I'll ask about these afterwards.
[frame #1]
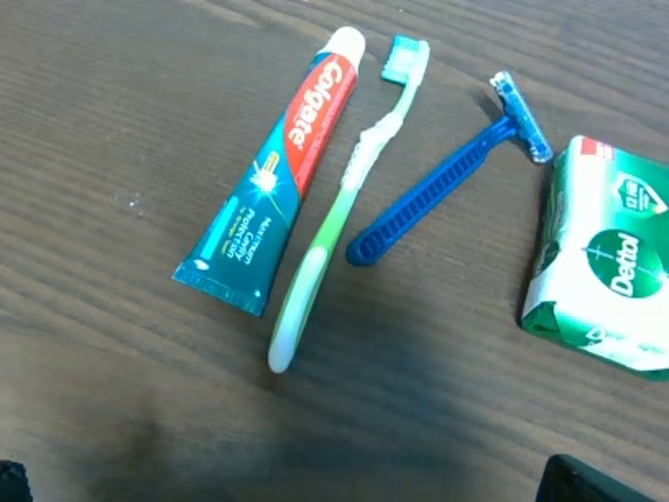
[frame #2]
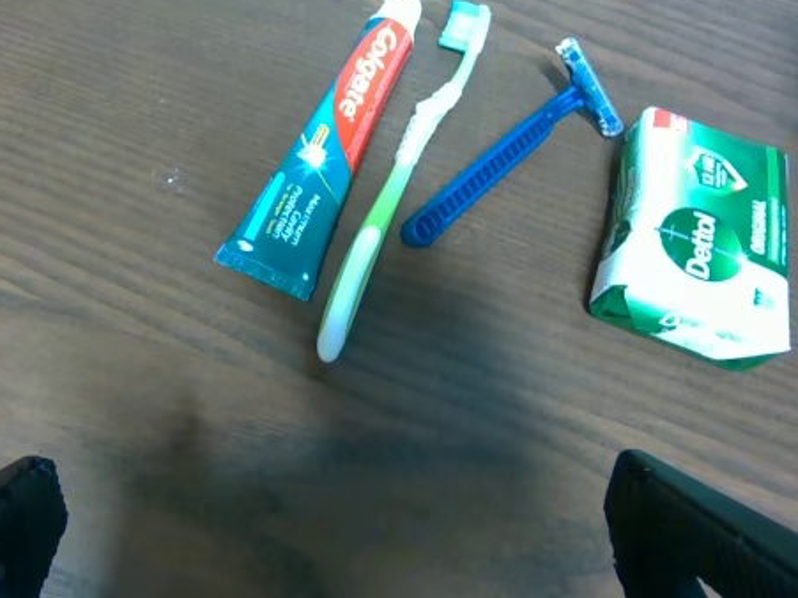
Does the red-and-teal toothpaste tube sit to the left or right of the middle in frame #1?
left
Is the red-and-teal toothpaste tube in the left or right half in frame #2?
left
